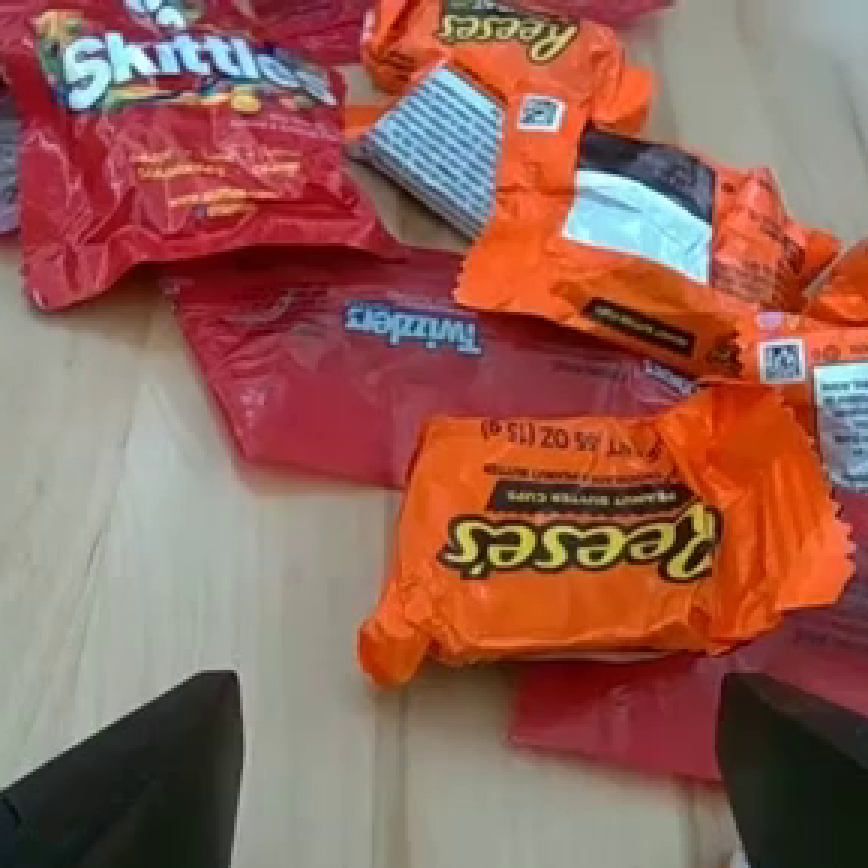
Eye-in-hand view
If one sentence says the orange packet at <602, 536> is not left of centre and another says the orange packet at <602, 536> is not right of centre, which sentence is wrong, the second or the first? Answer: The second
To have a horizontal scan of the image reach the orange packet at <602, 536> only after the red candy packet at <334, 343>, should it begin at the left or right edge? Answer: Left
